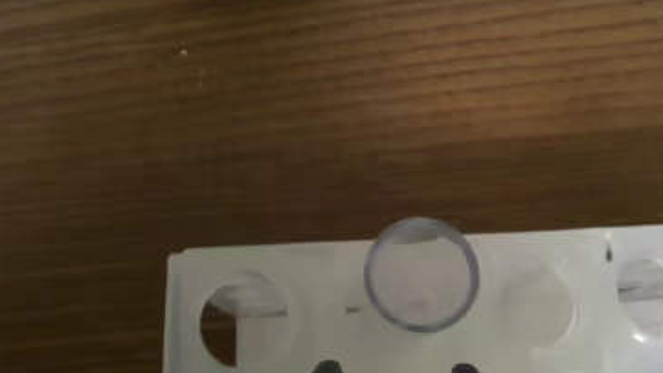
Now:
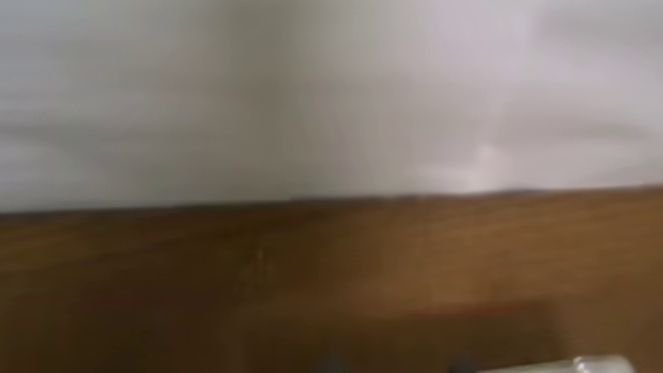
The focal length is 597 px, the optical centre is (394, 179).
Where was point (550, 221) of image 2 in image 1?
[655, 12]
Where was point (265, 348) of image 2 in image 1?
[193, 202]
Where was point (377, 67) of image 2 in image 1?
out of view
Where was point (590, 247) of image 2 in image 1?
out of view
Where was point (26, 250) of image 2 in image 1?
out of view
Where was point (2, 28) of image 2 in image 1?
out of view
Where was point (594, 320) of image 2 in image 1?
out of view
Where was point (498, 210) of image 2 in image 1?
out of view
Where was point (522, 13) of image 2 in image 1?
out of view
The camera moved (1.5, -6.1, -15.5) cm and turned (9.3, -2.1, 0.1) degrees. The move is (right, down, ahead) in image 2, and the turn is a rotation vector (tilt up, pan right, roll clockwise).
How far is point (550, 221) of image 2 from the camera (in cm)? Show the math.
Same point in image 1: (655, 12)
Lens distortion: small
Without the rotation = (655, 12) rotated by (-9.3, 2.1, -0.1) degrees = (673, 110)
Disparity in x = 673 − 550 = 123 px
Pixels from centre = 673 − 394 = 279 px
Depth = (focal length × move right − pixels from centre × move ahead) / disparity = (597 × 1.5 − 279 × (-15.5)) / 123 = (895.5 − (-4324.5)) / 123 = 5220 / 123 = 42.4 cm
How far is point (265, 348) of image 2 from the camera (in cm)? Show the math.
Same point in image 1: (193, 202)
Lens distortion: small
Without the rotation = (193, 202) rotated by (-9.3, 2.1, -0.1) degrees = (214, 300)
Disparity in x = 214 − 265 = -51 px
Pixels from centre = 214 − 394 = -180 px
Depth = (focal length × move right − pixels from centre × move ahead) / disparity = (597 × 1.5 − (-180) × (-15.5)) / (-51) = (895.5 − 2790) / (-51) = -1894.5 / (-51) = 37.1 cm
